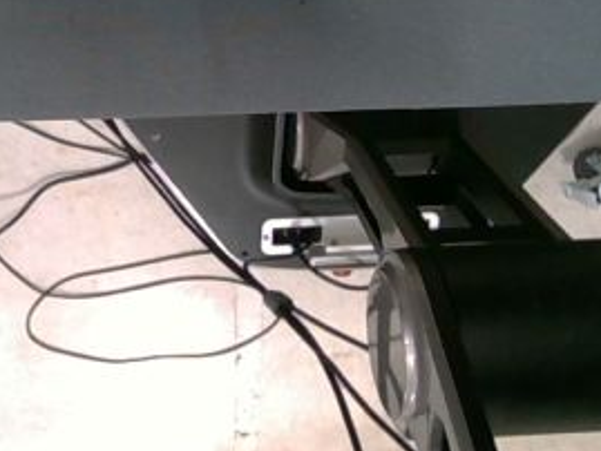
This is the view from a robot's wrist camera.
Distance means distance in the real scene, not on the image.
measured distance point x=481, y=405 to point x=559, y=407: 51 mm
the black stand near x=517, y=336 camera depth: 523 mm
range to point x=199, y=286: 1098 mm
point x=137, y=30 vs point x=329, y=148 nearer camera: Point x=137, y=30
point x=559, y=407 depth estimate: 536 mm
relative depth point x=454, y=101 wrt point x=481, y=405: -265 mm
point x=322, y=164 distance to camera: 930 mm
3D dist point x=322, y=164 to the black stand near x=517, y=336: 437 mm
